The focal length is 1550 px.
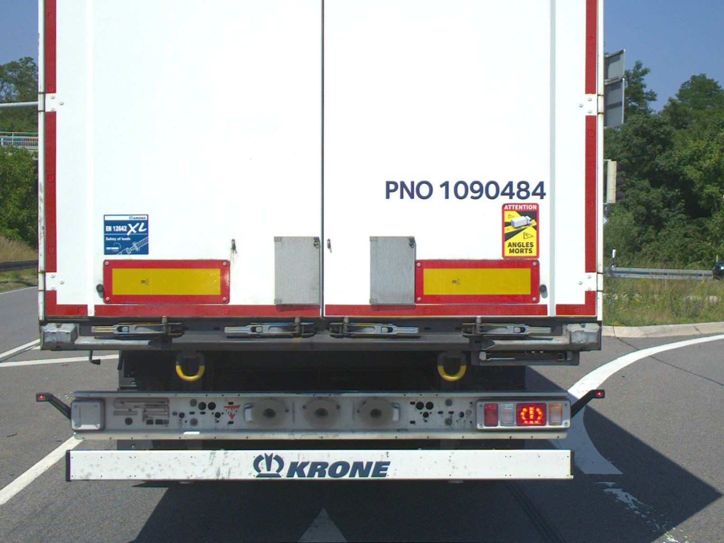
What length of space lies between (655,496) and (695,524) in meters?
1.00

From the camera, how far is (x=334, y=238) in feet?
24.2

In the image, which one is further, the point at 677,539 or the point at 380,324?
the point at 677,539

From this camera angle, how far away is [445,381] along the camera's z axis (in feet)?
29.1

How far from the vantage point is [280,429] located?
286 inches

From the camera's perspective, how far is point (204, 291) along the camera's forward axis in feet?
22.8

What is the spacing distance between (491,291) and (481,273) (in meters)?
0.10

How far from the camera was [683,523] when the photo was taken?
8.45 metres

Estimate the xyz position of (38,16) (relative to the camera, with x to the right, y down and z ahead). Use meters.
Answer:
(-1.44, -1.13, 6.89)

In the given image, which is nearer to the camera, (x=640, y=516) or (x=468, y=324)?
(x=468, y=324)

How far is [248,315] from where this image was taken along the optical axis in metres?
6.95

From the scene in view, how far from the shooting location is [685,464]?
1076cm

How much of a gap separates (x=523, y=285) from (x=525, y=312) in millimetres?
142

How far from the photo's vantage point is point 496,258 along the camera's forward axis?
7282 mm

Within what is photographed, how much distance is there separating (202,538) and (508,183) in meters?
2.27

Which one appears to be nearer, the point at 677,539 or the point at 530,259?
the point at 530,259

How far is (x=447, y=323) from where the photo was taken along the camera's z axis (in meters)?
6.96

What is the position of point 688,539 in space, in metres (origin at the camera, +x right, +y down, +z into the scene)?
(1.69, 1.37, 7.99)

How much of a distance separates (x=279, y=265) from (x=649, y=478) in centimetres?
385

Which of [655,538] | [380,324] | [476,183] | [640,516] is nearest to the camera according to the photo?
[380,324]

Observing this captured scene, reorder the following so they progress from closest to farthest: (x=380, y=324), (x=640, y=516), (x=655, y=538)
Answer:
(x=380, y=324), (x=655, y=538), (x=640, y=516)

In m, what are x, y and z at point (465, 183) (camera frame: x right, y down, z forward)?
(0.49, -0.42, 7.42)

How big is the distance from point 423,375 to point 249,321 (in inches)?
86.3
